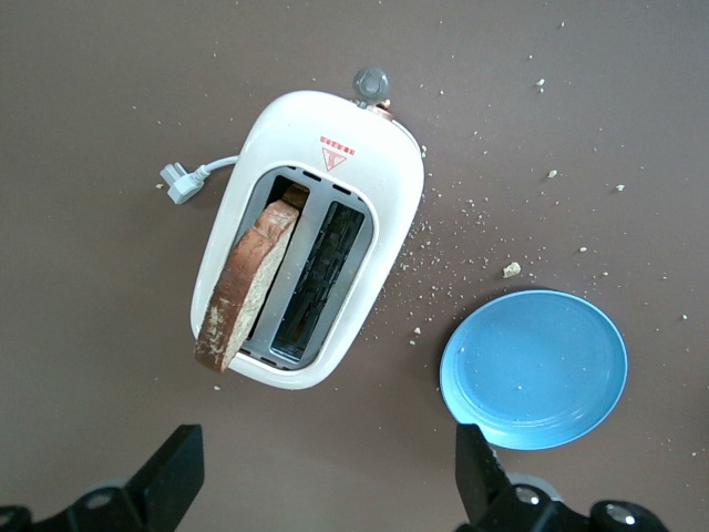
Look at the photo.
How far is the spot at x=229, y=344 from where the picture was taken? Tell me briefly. It's 0.257 m away.
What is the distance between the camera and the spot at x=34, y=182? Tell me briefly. It's roughly 0.474 m from the lens.
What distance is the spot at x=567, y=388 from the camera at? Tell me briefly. About 0.486 m.
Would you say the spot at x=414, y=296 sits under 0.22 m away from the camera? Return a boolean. false
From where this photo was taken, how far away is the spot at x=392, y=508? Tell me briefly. Looks like 0.572 m.
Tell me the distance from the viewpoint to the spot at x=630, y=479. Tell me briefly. It's 0.523 m away.
